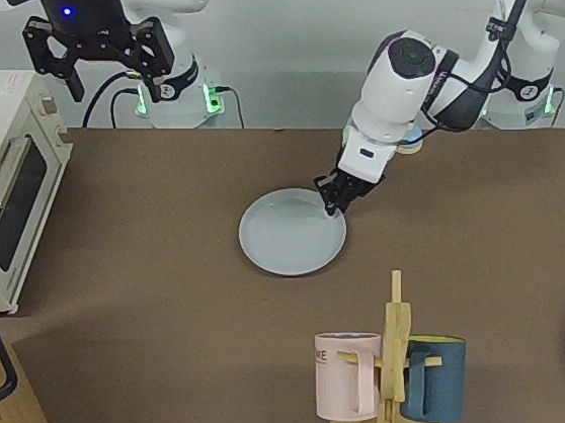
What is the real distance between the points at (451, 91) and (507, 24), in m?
0.12
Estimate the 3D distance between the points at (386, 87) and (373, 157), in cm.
11.5
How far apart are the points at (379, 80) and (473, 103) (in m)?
0.16
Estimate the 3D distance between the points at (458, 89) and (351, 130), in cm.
16.7
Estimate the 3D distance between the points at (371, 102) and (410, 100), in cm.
5.7
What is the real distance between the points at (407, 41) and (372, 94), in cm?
8.6
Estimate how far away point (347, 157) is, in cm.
91.4
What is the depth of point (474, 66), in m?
0.91
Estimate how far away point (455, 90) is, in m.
0.91
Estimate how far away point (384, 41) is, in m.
0.93
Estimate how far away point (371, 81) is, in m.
0.87
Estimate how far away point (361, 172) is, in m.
0.91
